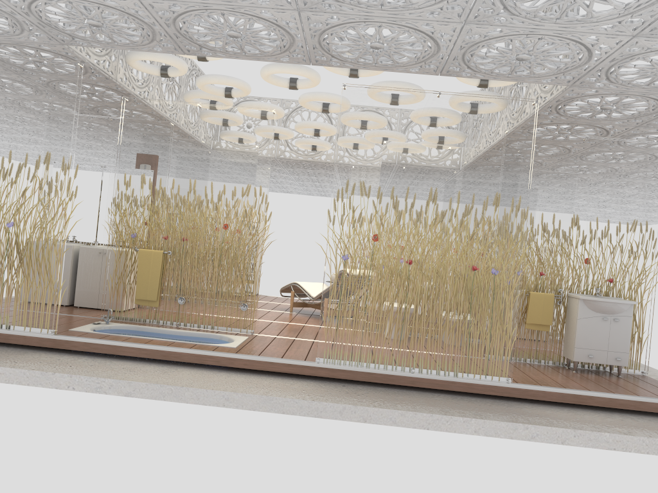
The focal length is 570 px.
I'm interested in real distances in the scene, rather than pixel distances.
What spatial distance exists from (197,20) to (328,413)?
3.83m

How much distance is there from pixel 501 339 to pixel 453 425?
105cm

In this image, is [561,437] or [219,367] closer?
[561,437]

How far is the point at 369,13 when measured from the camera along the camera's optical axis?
4.12m

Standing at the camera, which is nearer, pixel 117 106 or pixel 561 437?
pixel 561 437

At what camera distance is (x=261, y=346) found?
19.2 feet

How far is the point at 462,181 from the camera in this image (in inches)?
205

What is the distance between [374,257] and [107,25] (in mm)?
3076

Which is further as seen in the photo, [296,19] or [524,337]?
[524,337]

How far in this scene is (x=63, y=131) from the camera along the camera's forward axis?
539cm

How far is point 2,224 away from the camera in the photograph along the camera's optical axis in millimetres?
5411

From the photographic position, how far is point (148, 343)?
214 inches

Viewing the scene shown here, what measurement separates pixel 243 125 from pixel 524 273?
3.62 m

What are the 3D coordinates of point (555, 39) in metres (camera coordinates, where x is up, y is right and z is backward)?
(1.56, 1.71, -4.30)

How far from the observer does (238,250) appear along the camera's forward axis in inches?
258

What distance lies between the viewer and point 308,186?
53.3 feet

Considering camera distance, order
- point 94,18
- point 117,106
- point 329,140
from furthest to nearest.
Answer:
point 329,140 → point 117,106 → point 94,18

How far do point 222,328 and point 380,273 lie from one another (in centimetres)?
226

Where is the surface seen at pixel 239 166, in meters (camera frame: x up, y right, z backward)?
(0.92, -1.03, -6.57)

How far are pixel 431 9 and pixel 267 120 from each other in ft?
9.74

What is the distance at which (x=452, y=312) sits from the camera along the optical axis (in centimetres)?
521

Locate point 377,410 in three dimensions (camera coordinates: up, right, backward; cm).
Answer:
(-131, 39, -456)

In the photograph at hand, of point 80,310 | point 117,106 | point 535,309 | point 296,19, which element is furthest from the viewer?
point 117,106
